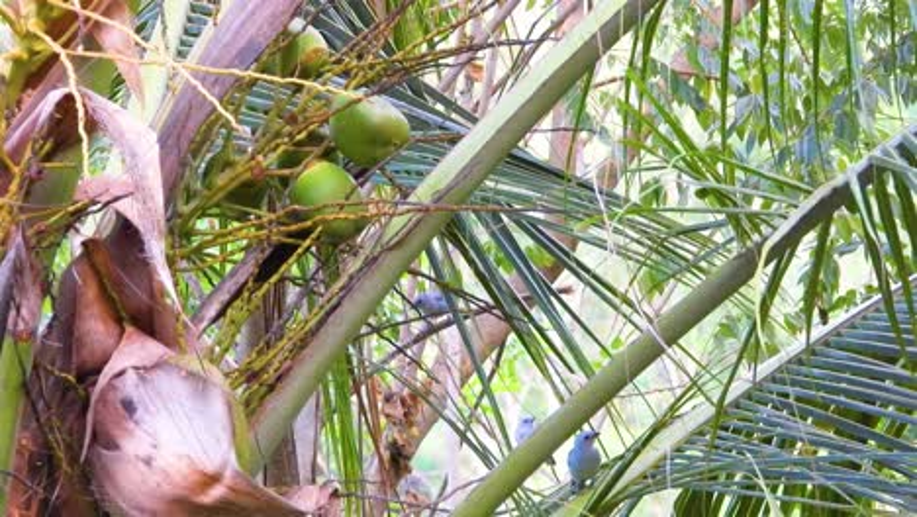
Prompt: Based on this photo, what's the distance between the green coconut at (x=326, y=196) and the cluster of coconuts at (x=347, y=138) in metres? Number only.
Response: 0.13

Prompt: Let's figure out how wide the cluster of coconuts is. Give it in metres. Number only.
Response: 0.34

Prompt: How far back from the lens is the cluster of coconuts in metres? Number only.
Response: 3.72

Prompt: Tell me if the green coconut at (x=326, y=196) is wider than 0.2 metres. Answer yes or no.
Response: No

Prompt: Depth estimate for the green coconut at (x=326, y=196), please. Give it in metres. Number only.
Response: 3.63

